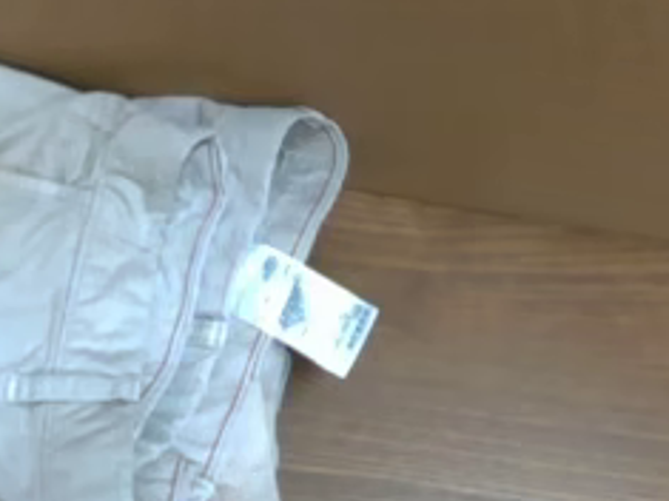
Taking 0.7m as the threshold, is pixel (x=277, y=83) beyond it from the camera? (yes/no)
no
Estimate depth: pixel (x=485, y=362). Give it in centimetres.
51.8
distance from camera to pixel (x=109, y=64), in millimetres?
453
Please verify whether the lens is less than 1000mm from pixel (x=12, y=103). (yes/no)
yes
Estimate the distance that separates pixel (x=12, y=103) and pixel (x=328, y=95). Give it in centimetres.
15.2
